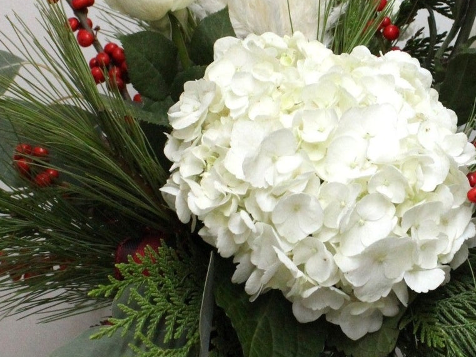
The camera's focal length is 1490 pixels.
I'm about to grab the white hydrangea bloom. How wide is it? Tell me briefly.
The white hydrangea bloom has a width of 16.5cm.

Let me know the depth of the bare twig with berries at 80,15. Use a full sentence.
The camera depth at the bare twig with berries at 80,15 is 80.4cm.

How far is it from the white hydrangea bloom at 324,176 over to the bare twig with berries at 80,15? Use a full sentence.
Measured point to point, the white hydrangea bloom at 324,176 and the bare twig with berries at 80,15 are 17.1cm apart.

